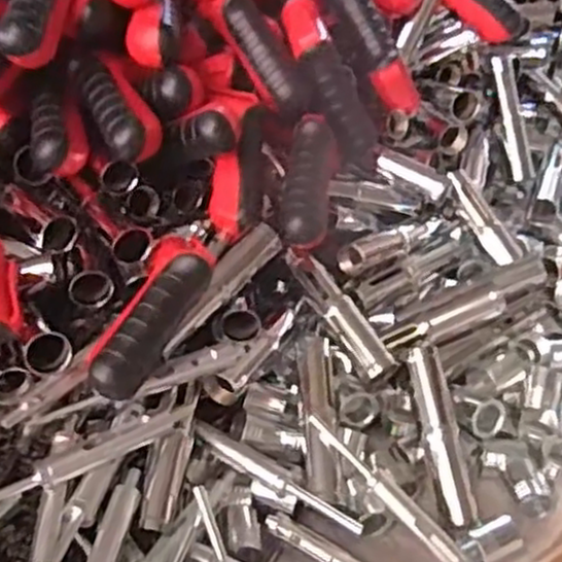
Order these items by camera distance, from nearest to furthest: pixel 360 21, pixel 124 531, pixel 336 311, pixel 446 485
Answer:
pixel 124 531, pixel 446 485, pixel 336 311, pixel 360 21

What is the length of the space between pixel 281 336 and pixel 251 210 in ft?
0.332

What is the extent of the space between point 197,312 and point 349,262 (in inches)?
5.91

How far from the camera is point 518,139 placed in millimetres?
785

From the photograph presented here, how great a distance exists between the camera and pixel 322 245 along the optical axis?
2.048 feet

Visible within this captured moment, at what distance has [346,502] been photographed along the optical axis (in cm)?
52.6

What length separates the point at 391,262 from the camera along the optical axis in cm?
64.9

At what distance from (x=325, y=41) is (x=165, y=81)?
139 millimetres

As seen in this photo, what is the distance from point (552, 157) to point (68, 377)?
21.63 inches

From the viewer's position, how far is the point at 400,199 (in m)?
0.713

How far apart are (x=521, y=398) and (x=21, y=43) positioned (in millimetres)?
447

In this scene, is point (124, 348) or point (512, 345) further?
point (512, 345)

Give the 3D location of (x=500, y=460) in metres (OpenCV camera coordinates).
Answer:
(0.159, 0.130, 0.565)

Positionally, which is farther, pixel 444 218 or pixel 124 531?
pixel 444 218

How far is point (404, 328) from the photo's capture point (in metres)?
0.604

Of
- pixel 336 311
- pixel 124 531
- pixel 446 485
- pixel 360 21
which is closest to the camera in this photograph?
pixel 124 531

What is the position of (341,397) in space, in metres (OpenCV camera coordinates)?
(0.044, 0.085, 0.565)

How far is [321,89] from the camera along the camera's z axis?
24.88 inches

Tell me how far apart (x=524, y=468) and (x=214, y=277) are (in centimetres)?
26.4

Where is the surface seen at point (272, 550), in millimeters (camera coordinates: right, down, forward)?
(-6, 180, 516)

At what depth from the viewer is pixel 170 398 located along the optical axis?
52.8 centimetres

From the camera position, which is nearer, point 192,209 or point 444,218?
point 192,209

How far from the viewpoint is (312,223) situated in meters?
0.590
